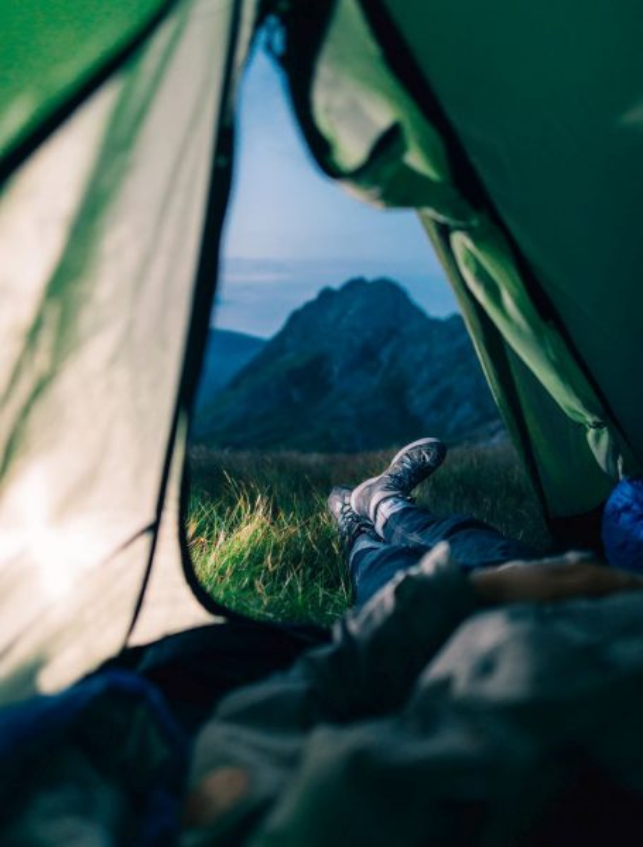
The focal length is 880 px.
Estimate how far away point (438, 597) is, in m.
1.078
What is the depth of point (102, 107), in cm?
124.7
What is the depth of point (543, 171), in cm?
139.4
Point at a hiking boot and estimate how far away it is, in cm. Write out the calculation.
Pixel: (399, 476)
Endpoints: (354, 510), (443, 443)
Apparent size = sqrt((443 - 354)^2 + (510 - 443)^2) = 111 px
Physical size: about 27.0 cm
Distance = focal length * physical size / apparent size = 880 * 27.0 / 111 = 214.1 cm
